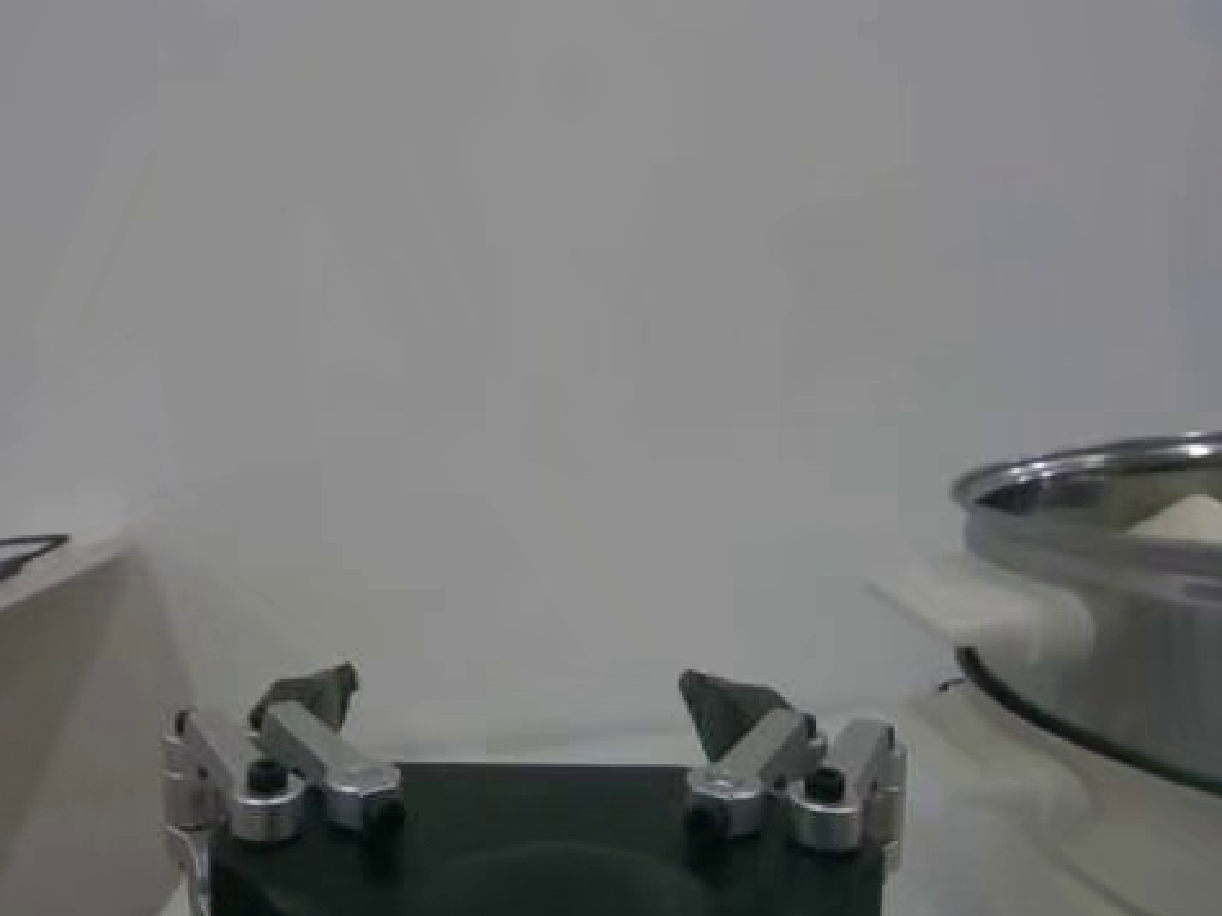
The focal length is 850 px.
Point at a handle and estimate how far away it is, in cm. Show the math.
Location: (996, 613)
Edges: (883, 576), (1091, 645)
Size in pixels = √((1091 − 883)² + (645 − 576)²) = 219 px
Actual size ≈ 7.5 cm
Distance from the camera = focal length × actual size / size in pixels = 850 × 7.5 / 219 = 29.1 cm
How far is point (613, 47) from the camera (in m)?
0.626
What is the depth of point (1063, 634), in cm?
27.8
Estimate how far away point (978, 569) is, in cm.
32.1
